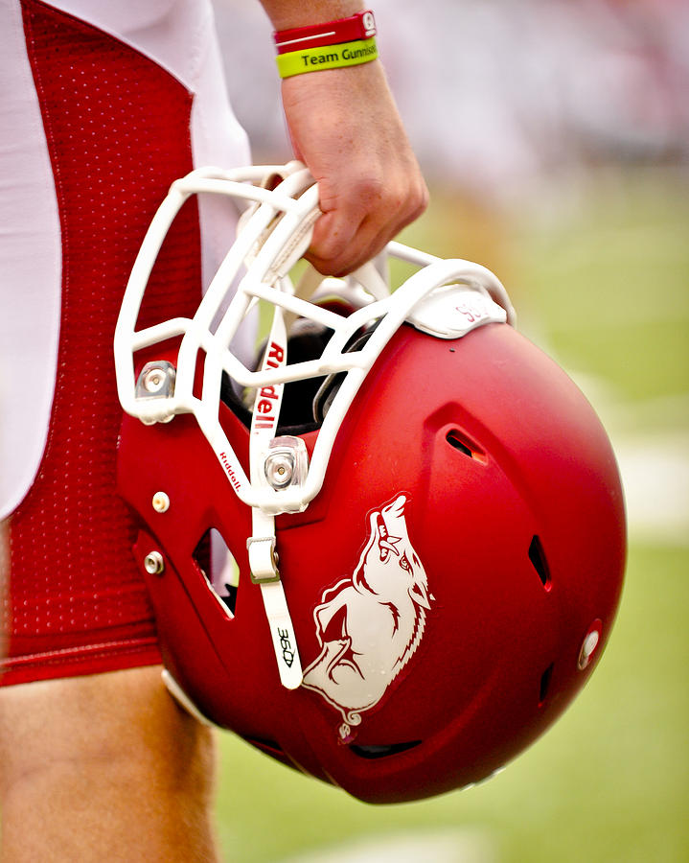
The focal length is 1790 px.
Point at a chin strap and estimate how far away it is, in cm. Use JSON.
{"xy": [266, 520], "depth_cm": 96.8}
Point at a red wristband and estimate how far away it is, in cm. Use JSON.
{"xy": [327, 33], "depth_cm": 98.2}
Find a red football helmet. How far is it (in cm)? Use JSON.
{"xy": [364, 504], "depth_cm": 96.3}
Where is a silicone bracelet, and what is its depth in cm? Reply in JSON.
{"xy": [327, 58], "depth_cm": 98.5}
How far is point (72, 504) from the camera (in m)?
1.016
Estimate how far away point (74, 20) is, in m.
0.991
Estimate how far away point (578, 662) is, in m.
1.025
